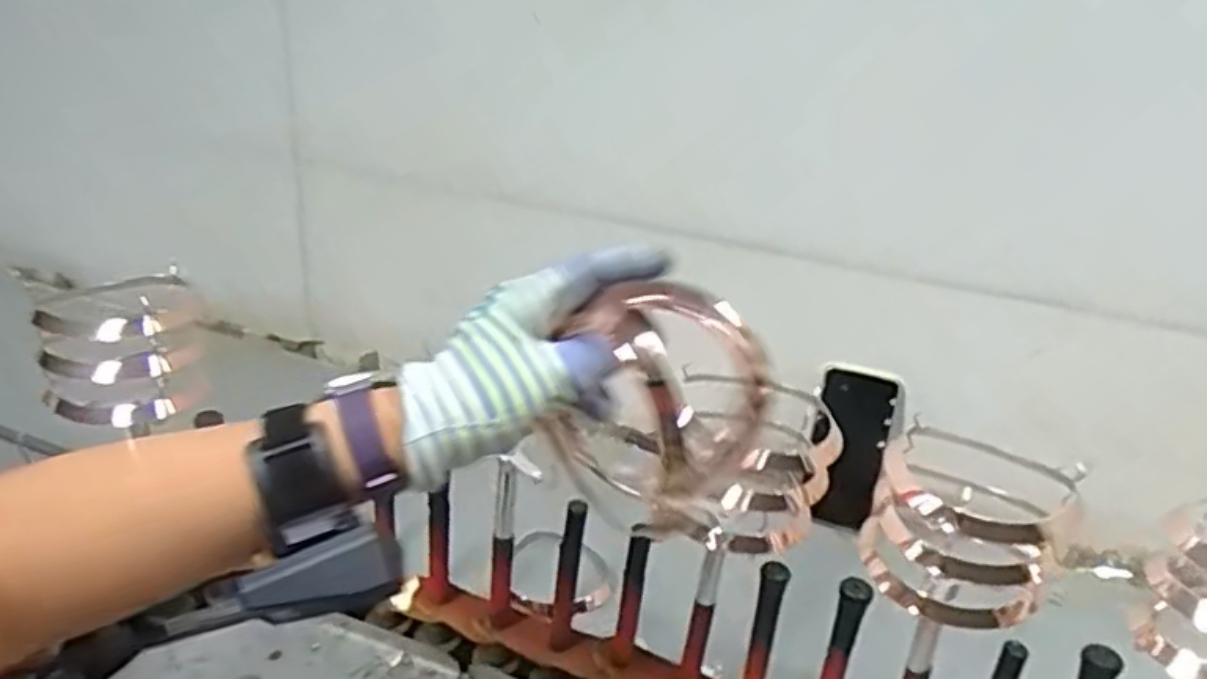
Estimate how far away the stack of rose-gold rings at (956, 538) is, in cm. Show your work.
Edges: (873, 494), (1068, 548)
True span: about 12.8 cm
Apparent span = sqrt((1068 - 873)^2 + (548 - 494)^2) = 202 px
Focal length: about 880 px
Depth = focal length * true span / apparent span = 880 * 12.8 / 202 = 55.8 cm
